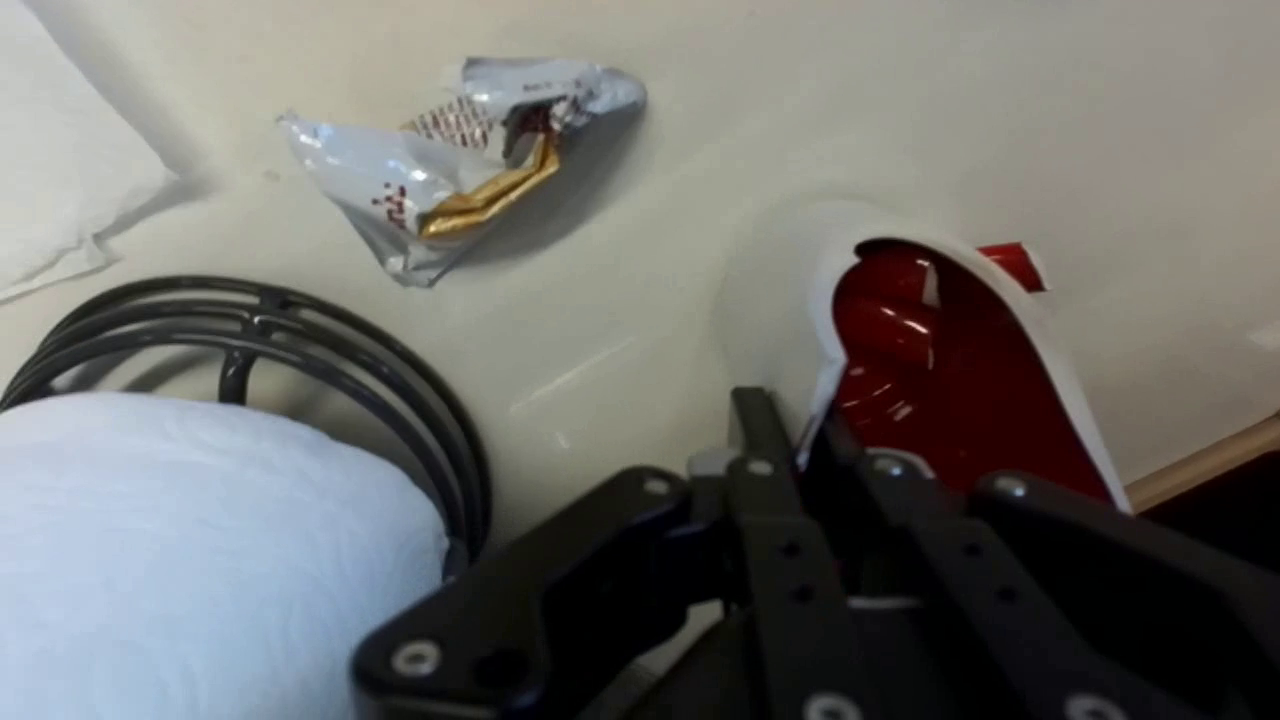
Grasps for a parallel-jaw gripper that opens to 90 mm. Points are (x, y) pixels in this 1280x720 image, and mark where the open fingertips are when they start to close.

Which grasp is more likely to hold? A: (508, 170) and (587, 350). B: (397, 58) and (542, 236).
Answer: B

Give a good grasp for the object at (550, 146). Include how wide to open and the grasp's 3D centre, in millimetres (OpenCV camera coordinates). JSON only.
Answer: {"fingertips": [[438, 17], [524, 251]], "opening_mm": 67, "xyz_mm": [-46, -63, 211]}

